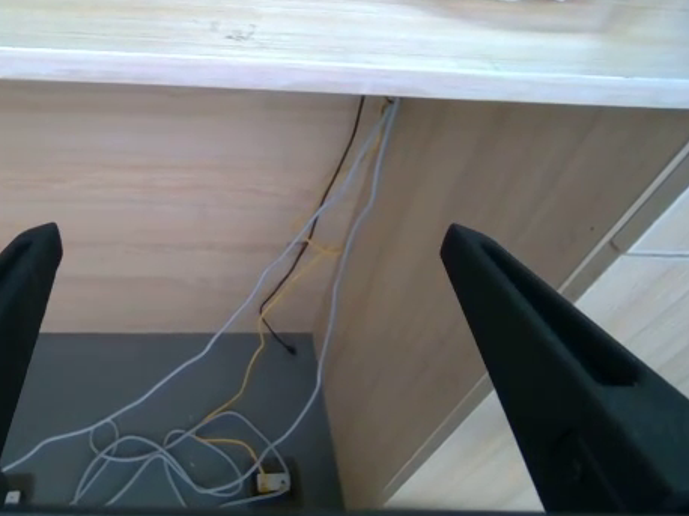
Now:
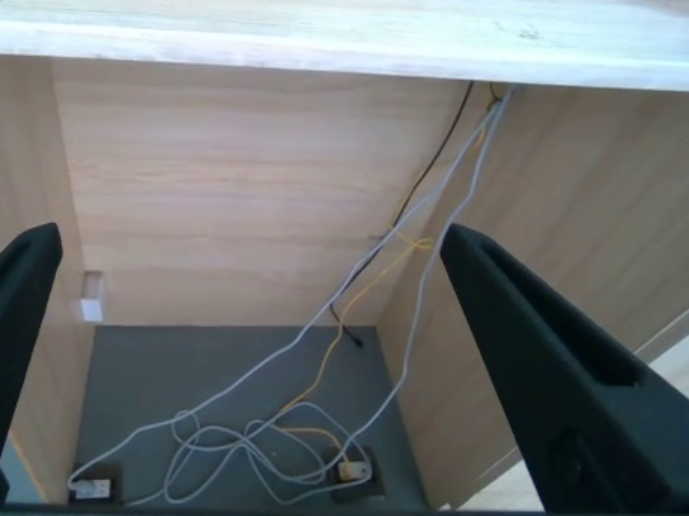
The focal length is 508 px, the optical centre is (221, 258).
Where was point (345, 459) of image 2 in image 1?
[260, 470]
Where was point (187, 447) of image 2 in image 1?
[102, 458]
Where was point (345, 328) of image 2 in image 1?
[274, 335]
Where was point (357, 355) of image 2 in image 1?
[287, 362]
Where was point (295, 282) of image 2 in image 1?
[220, 288]
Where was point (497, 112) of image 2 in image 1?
[390, 114]
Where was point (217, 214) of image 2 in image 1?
[128, 220]
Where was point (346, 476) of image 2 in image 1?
[264, 488]
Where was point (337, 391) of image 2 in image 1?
[264, 400]
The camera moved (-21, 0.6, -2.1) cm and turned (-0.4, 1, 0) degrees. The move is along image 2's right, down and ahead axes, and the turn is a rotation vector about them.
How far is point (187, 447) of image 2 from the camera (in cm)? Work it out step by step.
Match in image 1: (102, 458)
Lens distortion: small
Corrected for the turn = (102, 458) rotated by (0.4, -1, 0) degrees = (93, 455)
Shift in x = 93 - 187 = -94 px
Pixels from centre = 93 - 221 = -128 px
Depth = (focal length * move right - pixels from centre * move ahead) / shift = (508 * (-21) - (-128) * (-2.1)) / (-94) = (-10668 - 268.8) / (-94) = -10936.8 / (-94) = 116.3 cm
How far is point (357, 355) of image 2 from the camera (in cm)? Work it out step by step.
Match in image 1: (287, 362)
Lens distortion: small
Corrected for the turn = (287, 362) rotated by (0.4, -1, 0) degrees = (278, 358)
Shift in x = 278 - 357 = -79 px
Pixels from centre = 278 - 221 = 57 px
Depth = (focal length * move right - pixels from centre * move ahead) / shift = (508 * (-21) - 57 * (-2.1)) / (-79) = (-10668 - (-119.7)) / (-79) = -10548.3 / (-79) = 133.5 cm
